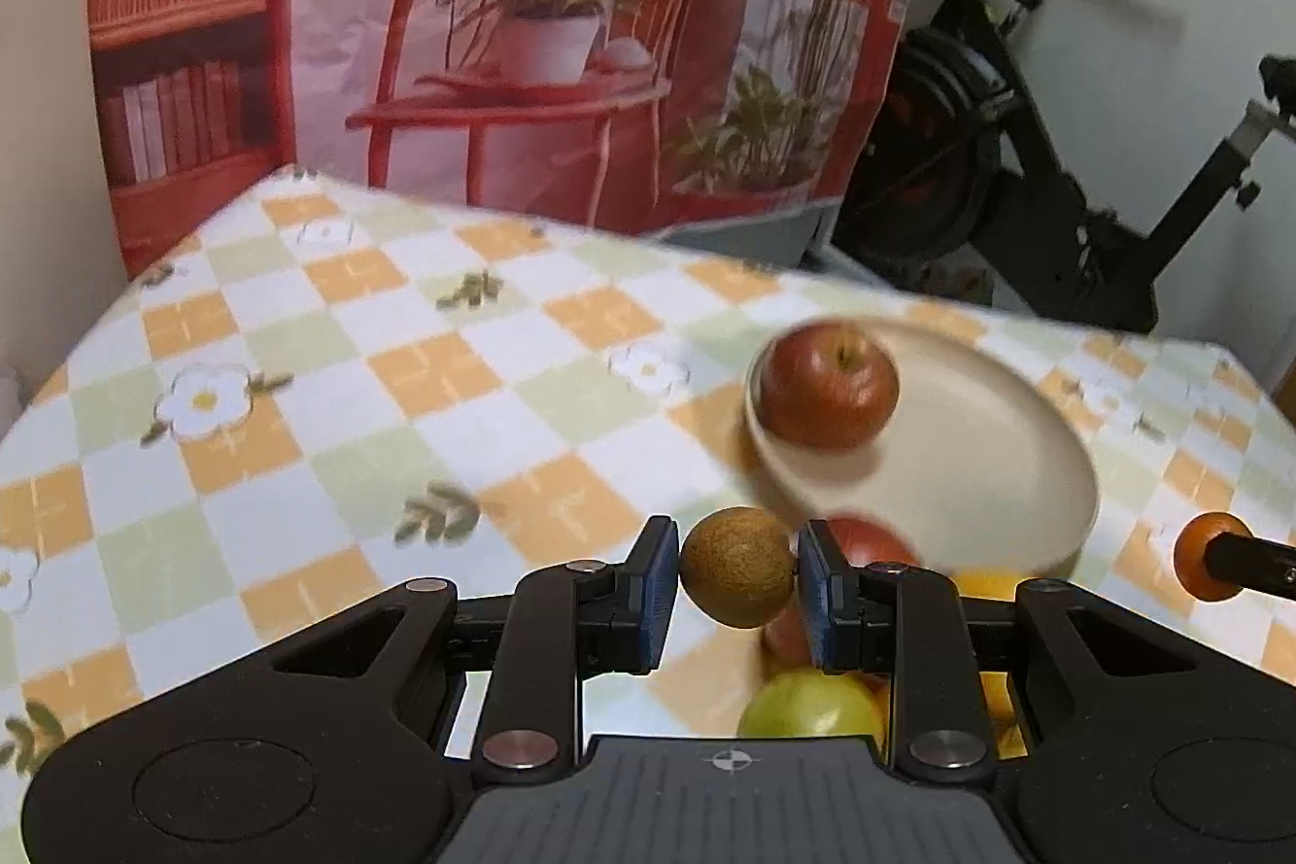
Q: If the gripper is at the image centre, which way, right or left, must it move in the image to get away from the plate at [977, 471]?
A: left
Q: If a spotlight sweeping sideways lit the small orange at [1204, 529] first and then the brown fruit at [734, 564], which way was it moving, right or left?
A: left
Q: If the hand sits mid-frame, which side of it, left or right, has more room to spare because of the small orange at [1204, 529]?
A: left
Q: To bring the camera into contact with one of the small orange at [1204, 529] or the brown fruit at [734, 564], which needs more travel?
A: the small orange
